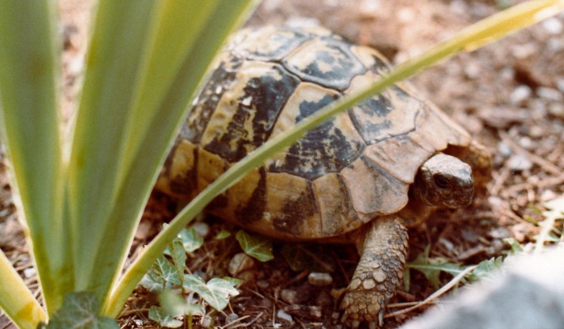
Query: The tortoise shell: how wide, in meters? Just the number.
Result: 0.140
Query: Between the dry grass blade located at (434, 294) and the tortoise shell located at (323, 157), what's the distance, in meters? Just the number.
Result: 0.081
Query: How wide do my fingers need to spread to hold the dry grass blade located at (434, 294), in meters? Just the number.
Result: 0.003
